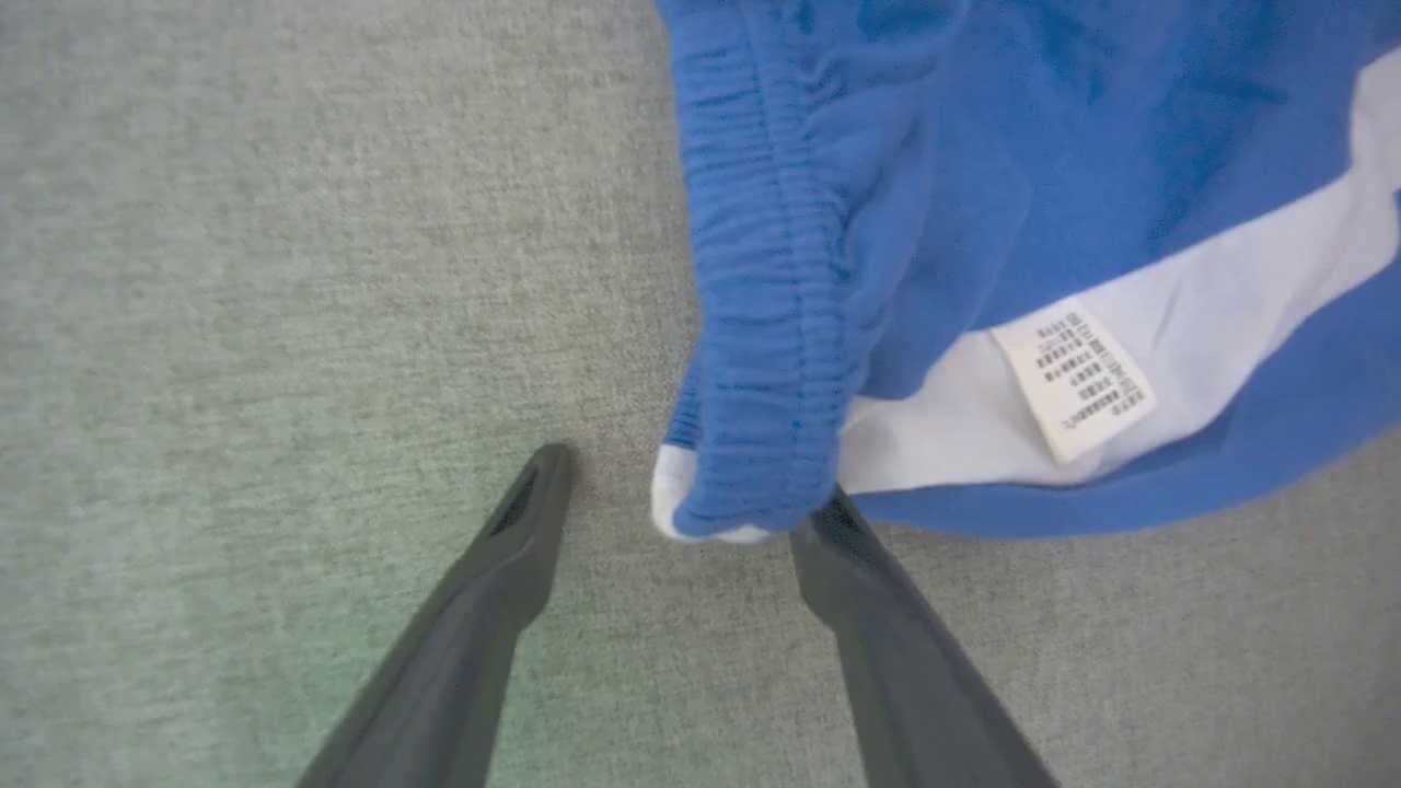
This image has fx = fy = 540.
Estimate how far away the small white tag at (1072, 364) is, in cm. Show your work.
Actual span ~ 2.7 cm
Edge pixels: (1044, 308), (1110, 438)
Span in pixels = sqrt((1110 - 1044)**2 + (438 - 308)**2) = 146 px
Depth = focal length * actual span / span in pixels = 540 * 2.7 / 146 = 10.0 cm
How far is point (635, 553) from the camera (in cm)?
9.6
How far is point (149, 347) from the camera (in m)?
0.08
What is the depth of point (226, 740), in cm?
8.6
